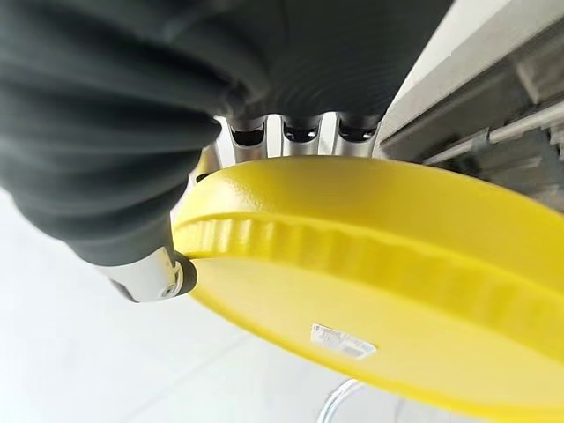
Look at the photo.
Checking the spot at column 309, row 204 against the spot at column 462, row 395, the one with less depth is the spot at column 309, row 204.
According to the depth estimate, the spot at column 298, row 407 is 48.7 cm from the camera.
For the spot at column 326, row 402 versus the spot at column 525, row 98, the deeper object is the spot at column 326, row 402.
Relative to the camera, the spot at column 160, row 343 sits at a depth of 46.7 cm.
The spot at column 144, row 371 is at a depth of 46.4 cm.
